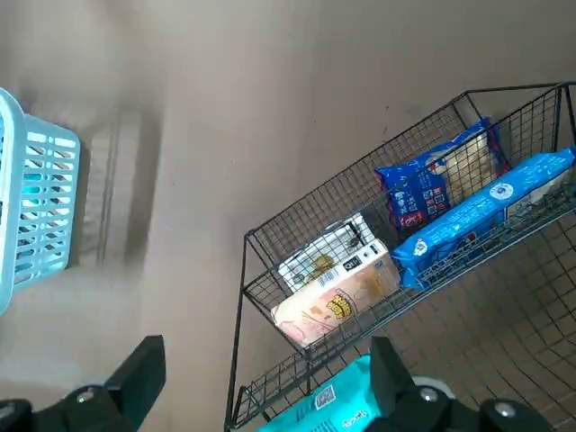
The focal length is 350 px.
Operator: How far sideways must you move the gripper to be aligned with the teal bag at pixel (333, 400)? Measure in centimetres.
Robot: right: 3.8
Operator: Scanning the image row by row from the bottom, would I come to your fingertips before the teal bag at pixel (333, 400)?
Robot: no
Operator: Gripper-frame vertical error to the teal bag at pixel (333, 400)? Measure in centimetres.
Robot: down: 7.5
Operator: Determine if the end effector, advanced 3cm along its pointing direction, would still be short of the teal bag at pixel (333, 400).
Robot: yes
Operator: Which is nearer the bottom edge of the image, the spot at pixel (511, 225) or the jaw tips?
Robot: the jaw tips
